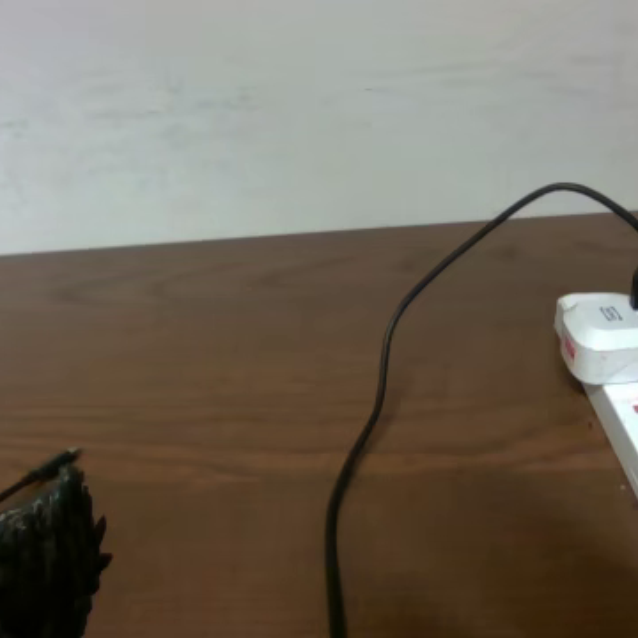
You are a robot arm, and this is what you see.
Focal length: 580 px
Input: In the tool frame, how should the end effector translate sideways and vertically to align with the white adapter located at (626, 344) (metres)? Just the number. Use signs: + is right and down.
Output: 0.145, 0.078
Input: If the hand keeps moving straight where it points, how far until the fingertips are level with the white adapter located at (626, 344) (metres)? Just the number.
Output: 0.218
